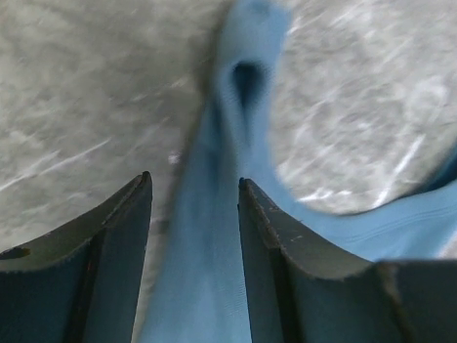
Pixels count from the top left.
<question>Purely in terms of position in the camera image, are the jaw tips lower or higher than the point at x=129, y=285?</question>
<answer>higher</answer>
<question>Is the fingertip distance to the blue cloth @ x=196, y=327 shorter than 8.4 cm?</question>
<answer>no</answer>
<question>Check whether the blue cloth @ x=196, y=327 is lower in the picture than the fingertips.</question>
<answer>yes</answer>
